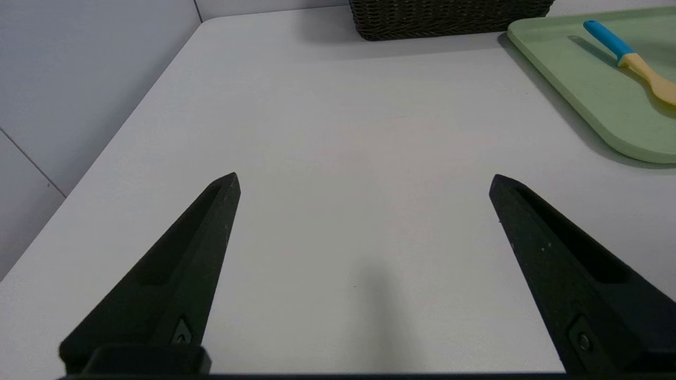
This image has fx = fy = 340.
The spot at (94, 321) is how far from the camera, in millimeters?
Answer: 64
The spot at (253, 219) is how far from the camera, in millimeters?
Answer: 241
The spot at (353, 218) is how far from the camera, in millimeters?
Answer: 234
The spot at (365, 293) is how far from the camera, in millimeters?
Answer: 194
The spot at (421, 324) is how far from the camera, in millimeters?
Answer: 178
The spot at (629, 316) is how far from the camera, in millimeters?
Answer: 65
